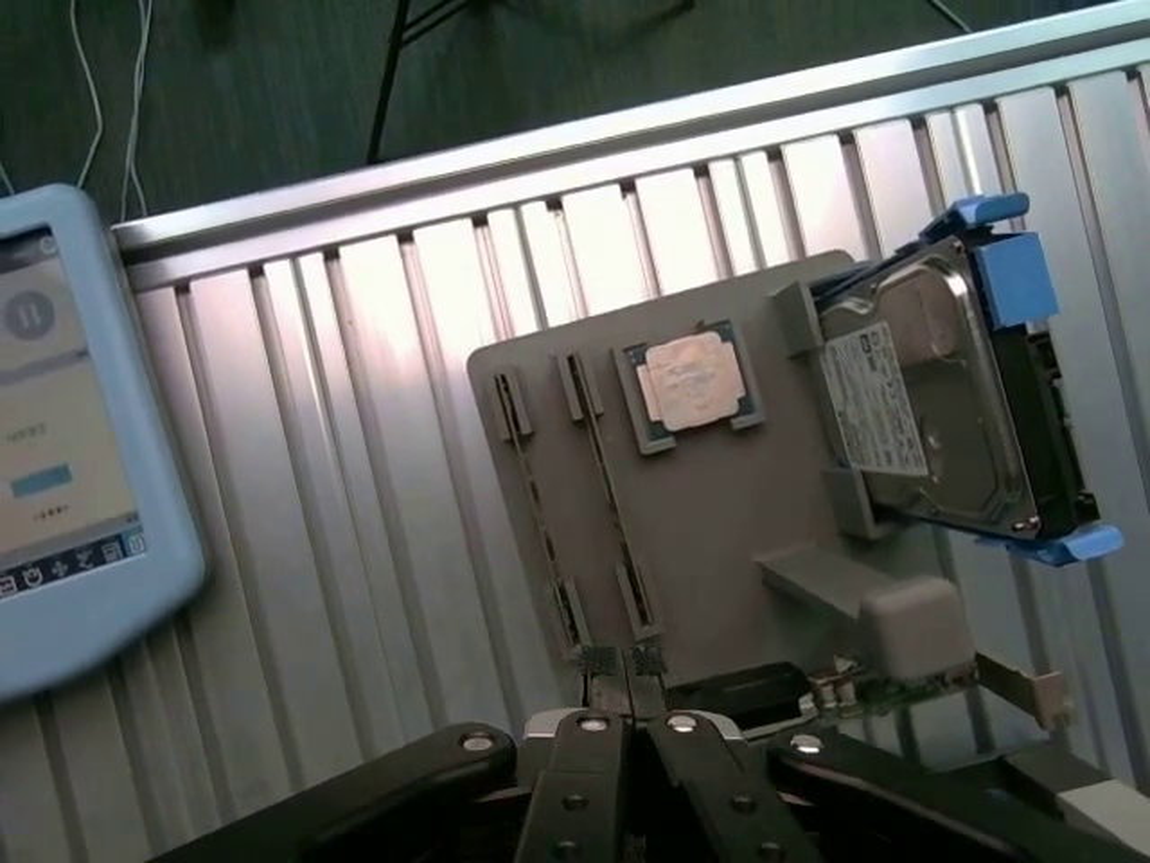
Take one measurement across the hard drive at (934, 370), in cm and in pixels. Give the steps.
Physical size ≈ 10.1 cm
Endpoints: (903, 256), (979, 533)
Size in pixels = sqrt((979 - 903)^2 + (533 - 256)^2) = 287 px
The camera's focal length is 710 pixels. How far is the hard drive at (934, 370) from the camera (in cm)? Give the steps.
Depth = focal length * physical size / size in pixels = 710 * 10.1 / 287 = 25.0 cm
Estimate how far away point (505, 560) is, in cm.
36.7
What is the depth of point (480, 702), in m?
0.37
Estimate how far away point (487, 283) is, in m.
0.37
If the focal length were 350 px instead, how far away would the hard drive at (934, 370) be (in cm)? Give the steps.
Depth = focal length * physical size / size in pixels = 350 * 10.1 / 287 = 12.3 cm
